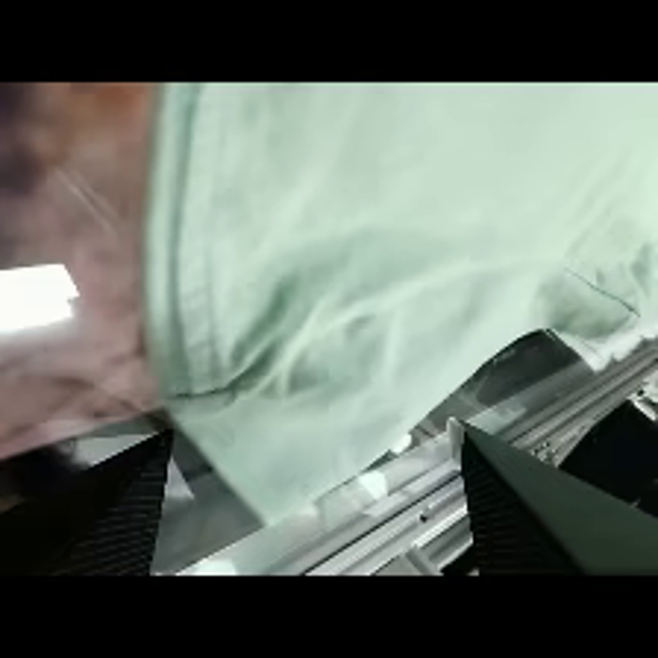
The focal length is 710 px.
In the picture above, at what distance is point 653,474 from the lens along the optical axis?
675 millimetres

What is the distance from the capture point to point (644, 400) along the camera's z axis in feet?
2.301

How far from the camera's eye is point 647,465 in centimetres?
68.2

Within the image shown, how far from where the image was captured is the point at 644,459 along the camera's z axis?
68.4cm
